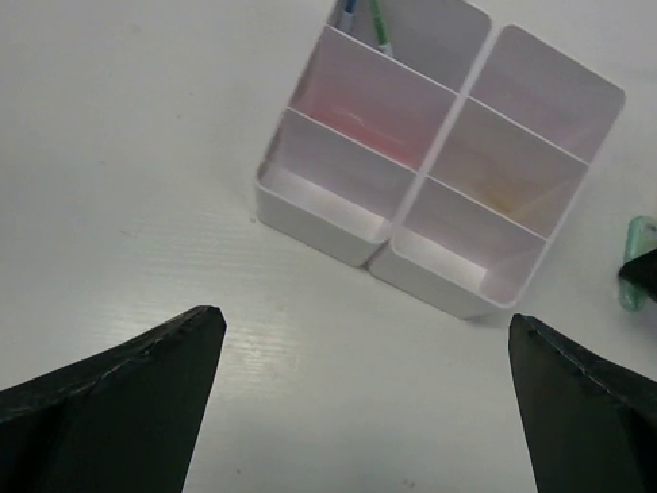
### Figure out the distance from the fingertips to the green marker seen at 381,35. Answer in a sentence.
The distance separating the green marker seen at 381,35 from the fingertips is 0.262 m.

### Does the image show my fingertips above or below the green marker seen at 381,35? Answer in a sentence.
In the image, the fingertips are below the green marker seen at 381,35.

